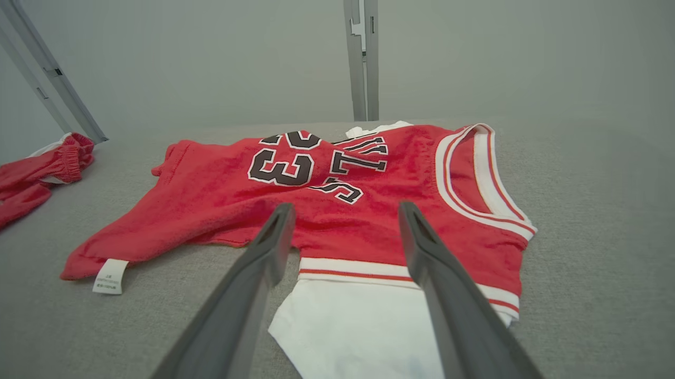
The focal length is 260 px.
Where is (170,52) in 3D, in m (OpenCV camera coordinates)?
(-0.488, -0.398, 0.747)

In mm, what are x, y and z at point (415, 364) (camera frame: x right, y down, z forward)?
(50, 112, 162)

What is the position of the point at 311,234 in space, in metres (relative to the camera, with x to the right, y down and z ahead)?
(-0.023, 0.043, 0.241)

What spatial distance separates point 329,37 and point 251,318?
0.722 m

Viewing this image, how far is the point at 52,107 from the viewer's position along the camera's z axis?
777mm

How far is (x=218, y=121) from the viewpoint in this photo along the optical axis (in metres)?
0.857

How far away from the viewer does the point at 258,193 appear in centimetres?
28.8

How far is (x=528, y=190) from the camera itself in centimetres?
26.9

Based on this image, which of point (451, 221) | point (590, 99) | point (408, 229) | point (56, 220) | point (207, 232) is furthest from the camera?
point (590, 99)

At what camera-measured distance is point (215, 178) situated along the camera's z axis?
1.000ft

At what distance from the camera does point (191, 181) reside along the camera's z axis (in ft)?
0.985

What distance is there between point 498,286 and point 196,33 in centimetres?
87.7

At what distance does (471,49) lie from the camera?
616 millimetres

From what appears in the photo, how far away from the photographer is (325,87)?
0.732 meters

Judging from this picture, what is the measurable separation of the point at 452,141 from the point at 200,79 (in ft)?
2.565

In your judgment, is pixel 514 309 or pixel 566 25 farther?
pixel 566 25

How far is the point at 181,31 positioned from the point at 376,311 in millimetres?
871

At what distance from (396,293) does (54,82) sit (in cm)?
122.5

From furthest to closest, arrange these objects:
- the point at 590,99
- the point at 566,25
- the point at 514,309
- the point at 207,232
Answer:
1. the point at 590,99
2. the point at 566,25
3. the point at 207,232
4. the point at 514,309

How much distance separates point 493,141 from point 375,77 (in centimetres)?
47.3

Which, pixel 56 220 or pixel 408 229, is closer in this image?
pixel 408 229

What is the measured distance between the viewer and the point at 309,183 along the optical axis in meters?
0.285

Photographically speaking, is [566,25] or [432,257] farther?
[566,25]
